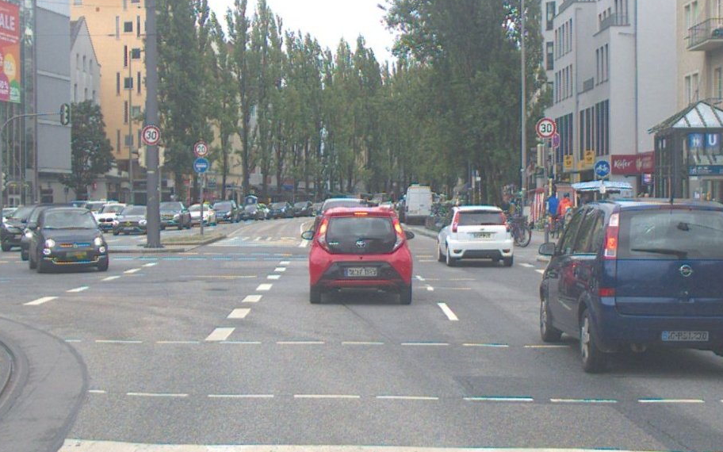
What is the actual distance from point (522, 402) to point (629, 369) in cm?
268

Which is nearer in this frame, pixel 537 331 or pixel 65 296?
pixel 537 331

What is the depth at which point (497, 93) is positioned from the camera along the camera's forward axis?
79.0 metres

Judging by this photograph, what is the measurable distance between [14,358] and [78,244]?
17.0 m

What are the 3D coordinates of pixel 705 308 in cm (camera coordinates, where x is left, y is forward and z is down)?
(-305, 1139, 70)

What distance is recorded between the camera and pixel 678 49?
248ft

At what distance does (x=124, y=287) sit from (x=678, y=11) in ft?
189

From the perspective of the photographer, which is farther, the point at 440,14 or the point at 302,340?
the point at 440,14

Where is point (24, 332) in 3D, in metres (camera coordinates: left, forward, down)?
(4.14, 15.72, 1.24)

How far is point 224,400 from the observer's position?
402 inches

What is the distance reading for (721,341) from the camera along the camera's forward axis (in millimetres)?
11349

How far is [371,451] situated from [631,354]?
631cm

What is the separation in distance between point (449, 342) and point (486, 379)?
3.02 metres

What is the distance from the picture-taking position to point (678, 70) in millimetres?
75843

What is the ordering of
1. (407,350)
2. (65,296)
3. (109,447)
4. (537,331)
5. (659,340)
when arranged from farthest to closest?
(65,296), (537,331), (407,350), (659,340), (109,447)

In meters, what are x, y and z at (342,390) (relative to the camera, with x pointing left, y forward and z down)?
(0.16, 10.84, 1.32)

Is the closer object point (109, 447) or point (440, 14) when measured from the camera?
point (109, 447)

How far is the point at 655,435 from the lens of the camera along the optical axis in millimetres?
8847

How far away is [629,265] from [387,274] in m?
8.16

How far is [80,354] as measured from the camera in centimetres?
1325

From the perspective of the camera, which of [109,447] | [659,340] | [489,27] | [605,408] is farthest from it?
[489,27]

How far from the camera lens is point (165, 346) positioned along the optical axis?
1412cm

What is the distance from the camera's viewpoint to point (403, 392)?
418 inches
